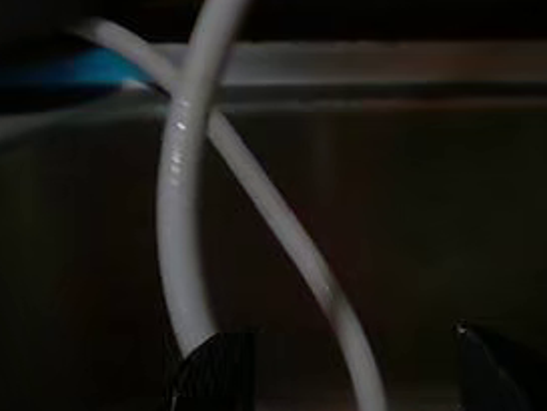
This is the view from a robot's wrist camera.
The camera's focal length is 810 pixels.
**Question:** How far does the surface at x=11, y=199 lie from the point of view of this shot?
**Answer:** Around 31.5 cm.

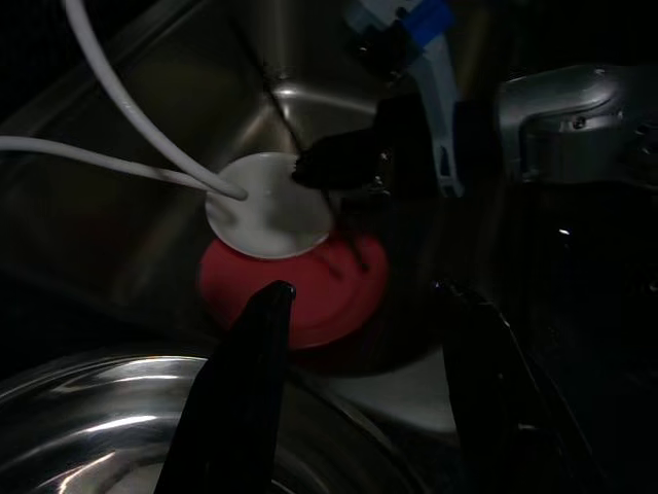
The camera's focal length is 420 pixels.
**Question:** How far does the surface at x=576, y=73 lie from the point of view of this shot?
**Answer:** Around 20.5 cm.

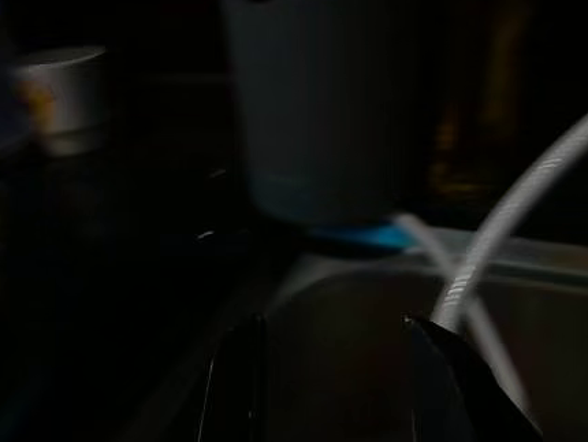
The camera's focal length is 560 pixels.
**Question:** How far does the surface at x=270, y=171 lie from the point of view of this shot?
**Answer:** Around 34.7 cm.

